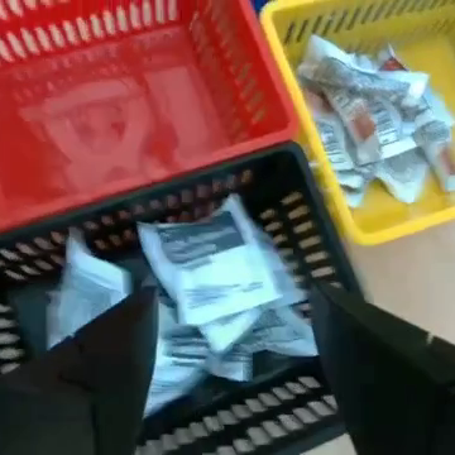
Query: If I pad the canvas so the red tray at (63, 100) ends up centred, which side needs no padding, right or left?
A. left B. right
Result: B.
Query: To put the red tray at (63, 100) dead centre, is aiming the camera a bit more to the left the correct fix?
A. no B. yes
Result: B.
